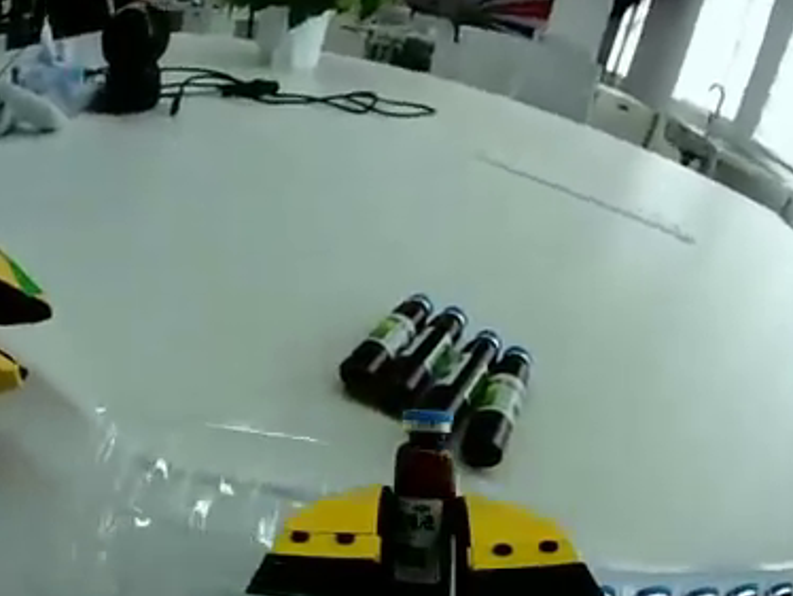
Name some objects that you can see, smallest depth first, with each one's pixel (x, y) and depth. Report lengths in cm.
black object: [497, 406], 18.3 cm
black object: [361, 370], 18.7 cm
black object: [452, 389], 18.8 cm
black object: [410, 376], 18.9 cm
black object: [134, 39], 38.5 cm
black cable: [268, 92], 56.8 cm

